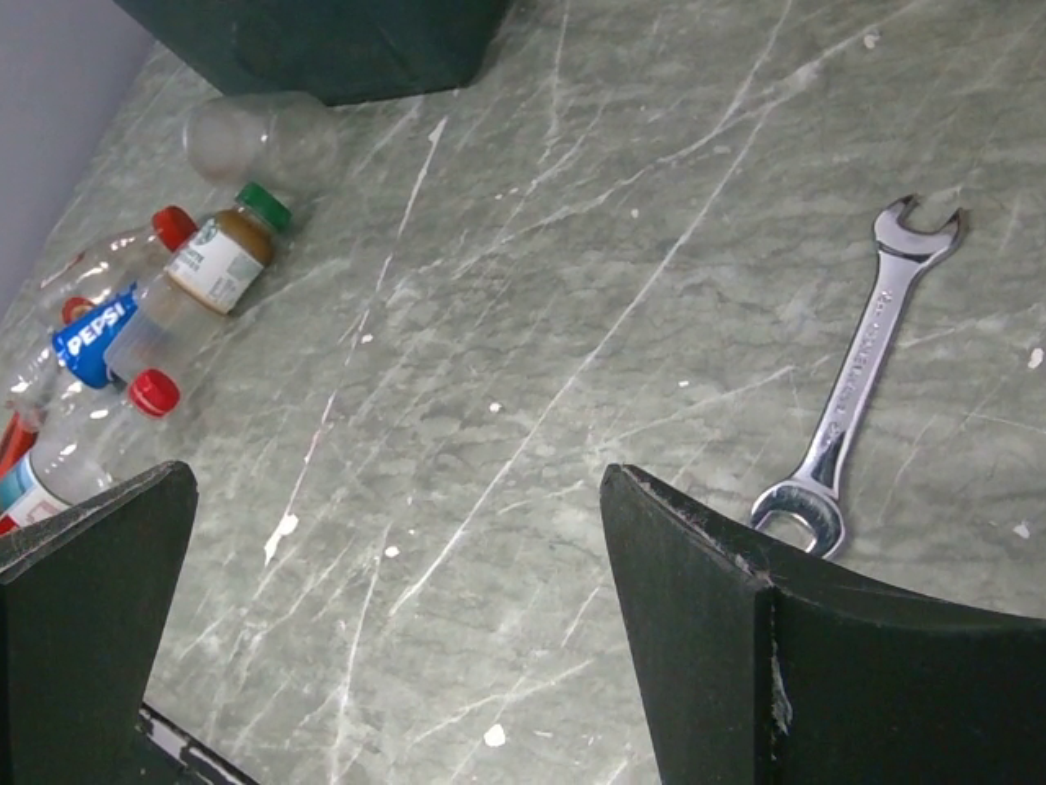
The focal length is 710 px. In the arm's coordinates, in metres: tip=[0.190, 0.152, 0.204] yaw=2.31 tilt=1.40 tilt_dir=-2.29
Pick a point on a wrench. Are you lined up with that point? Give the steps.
Wrench: at (855, 383)
Going straight down, the gripper lands at: (659, 625)
Offset right in the picture ≈ 0.095 m
Offset up in the picture ≈ 0.088 m
Picture right, in the arm's axes = (cos(yaw), sin(yaw)) = (cos(2.31), sin(2.31)) = (-0.674, 0.739)
Picture up, in the arm's axes = (-sin(yaw), cos(yaw)) = (-0.739, -0.674)
Move = offset right · picture right + offset up · picture up = 0.095 · (-0.674, 0.739) + 0.088 · (-0.739, -0.674) = (-0.129, 0.011) m
Goal = tip + move = (0.190, 0.152) + (-0.129, 0.011) = (0.061, 0.163) m
Distance to move = √((-0.129)² + 0.011²) = 0.129 m
Lined up (within 0.02 m)? 0.129 ≥ 0.02, so no
